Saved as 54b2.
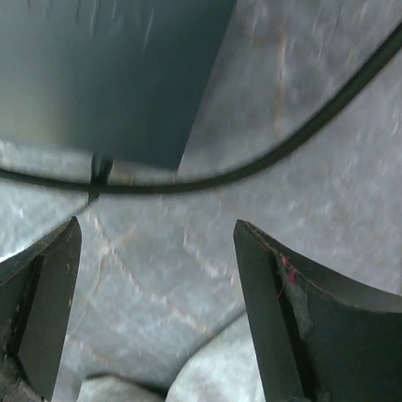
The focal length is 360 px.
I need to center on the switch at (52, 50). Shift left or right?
Left.

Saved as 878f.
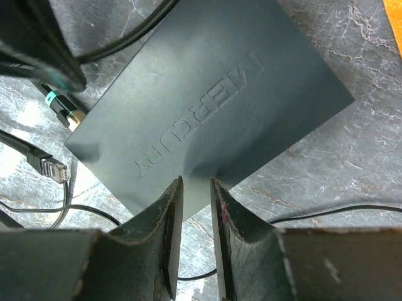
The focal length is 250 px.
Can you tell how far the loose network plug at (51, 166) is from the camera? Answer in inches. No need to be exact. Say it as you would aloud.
Seven inches.

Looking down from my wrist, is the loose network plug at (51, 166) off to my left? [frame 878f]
Yep.

